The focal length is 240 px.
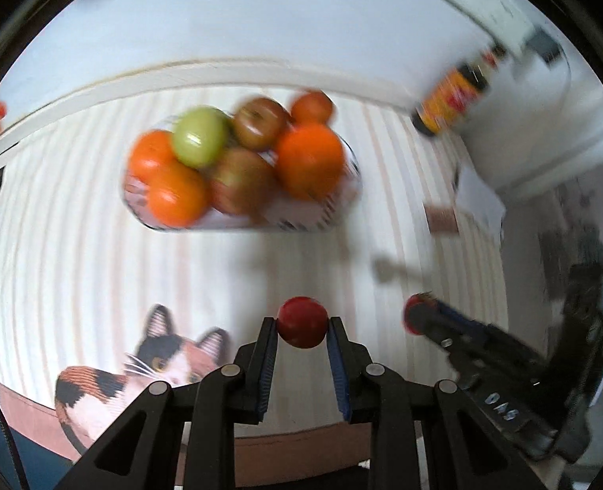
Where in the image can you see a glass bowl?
[338, 208]

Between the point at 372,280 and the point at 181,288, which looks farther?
the point at 372,280

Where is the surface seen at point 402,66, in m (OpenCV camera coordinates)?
(0.173, -0.311, 0.307)

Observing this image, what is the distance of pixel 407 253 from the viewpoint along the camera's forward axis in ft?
1.048

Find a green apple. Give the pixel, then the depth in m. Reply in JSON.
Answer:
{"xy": [198, 136], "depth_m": 0.196}

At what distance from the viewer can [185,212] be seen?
0.704 ft

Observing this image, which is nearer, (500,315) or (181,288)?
(181,288)

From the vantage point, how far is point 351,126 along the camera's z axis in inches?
14.09

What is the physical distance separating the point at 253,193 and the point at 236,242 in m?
0.066

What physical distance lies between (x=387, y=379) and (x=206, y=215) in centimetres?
22.8

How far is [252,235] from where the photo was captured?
10.80 inches

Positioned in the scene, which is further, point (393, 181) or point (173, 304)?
point (393, 181)

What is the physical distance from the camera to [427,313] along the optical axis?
0.159 m

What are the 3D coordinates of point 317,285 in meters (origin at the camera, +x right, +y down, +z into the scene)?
(0.019, 0.046, 0.277)

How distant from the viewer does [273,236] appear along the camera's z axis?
28.0cm

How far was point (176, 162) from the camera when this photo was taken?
215 mm

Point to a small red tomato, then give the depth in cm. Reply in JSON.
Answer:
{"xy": [302, 322], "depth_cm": 10.9}

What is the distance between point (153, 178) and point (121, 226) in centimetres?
8.9

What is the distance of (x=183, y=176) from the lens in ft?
0.675

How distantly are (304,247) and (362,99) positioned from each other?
0.313 m
